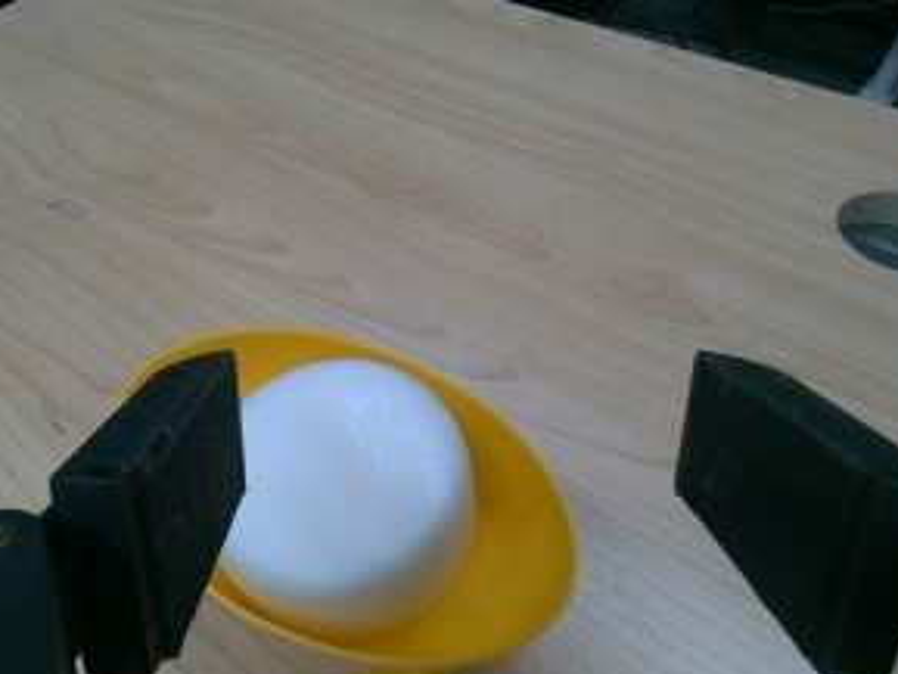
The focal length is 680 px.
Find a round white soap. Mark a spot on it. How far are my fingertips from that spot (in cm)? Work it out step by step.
Where the fingertips would meet: pixel (459, 411), depth ≈ 11.2 cm
Round white soap: pixel (349, 535), depth ≈ 14.6 cm
Forward = object depth - fingertip depth = 14.6 - 11.2 = 3.4 cm
Right of the fingertips ≈ -2.1 cm
Down from the fingertips ≈ 2.9 cm
Distance = √(forward² + right² + down²) = √(3.4² + (-2.1)² + 2.9²) = 4.9 cm
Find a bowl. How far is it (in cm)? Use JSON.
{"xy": [504, 597], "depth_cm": 15.6}
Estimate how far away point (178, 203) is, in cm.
32.2
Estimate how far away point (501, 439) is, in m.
0.17
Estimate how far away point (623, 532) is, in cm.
20.6
